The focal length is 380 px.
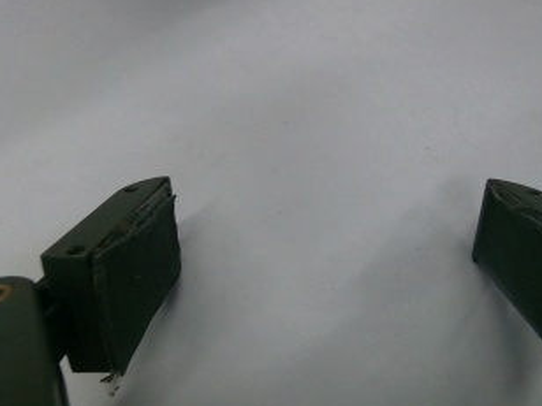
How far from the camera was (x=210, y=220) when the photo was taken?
0.11 meters

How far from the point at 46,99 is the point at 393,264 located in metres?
0.12

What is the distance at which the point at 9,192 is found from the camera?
0.12 m

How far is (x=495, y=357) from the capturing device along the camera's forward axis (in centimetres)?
8.8

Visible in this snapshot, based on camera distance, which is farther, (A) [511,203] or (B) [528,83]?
(B) [528,83]

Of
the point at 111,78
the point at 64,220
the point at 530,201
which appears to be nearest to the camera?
the point at 530,201

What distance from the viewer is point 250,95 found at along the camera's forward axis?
12.8cm

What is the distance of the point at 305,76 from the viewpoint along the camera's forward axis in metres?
0.13

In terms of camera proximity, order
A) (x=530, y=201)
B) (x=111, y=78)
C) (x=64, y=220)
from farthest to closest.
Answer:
(x=111, y=78), (x=64, y=220), (x=530, y=201)

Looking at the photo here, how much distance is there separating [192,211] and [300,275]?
36 mm

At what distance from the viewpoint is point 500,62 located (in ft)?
0.42

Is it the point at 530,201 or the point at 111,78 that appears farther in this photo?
the point at 111,78

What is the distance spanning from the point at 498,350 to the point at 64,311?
95 mm

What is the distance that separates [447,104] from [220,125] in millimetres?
75

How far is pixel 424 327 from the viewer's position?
0.09 m

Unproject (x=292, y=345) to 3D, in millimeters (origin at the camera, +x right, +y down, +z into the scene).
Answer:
(6, 35, 93)

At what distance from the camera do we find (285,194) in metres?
0.11

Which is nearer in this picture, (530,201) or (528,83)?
(530,201)

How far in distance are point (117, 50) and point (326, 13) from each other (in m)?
0.08

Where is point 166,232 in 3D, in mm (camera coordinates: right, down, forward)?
(-23, 7, 86)

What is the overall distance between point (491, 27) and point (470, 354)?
0.391 ft

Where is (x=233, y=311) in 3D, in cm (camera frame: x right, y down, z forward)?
(-0.9, 2.8, 9.8)

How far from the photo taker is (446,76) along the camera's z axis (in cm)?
12.8
